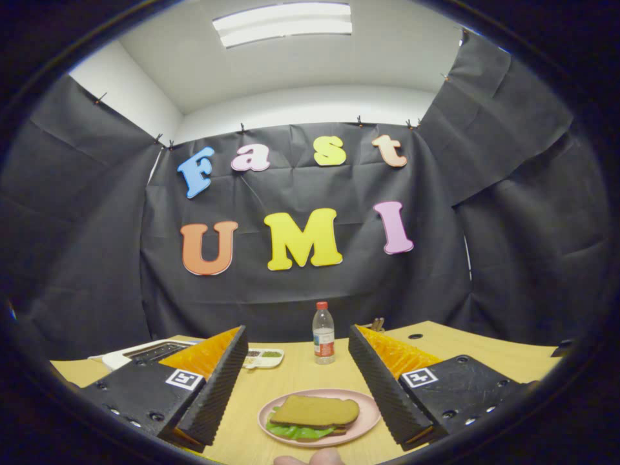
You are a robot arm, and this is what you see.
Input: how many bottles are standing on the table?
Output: Just one.
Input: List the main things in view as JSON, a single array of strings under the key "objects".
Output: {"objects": ["gripper jaws", "plate", "sandwich", "bottle", "table", "wall letters", "dark curtains", "ceiling light"]}
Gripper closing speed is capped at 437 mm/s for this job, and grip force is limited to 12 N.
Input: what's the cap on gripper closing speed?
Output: The gripper closing speed is capped at 437 mm/s.
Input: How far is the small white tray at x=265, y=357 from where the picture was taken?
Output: Around 553 millimetres
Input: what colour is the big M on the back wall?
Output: The M is yellow.
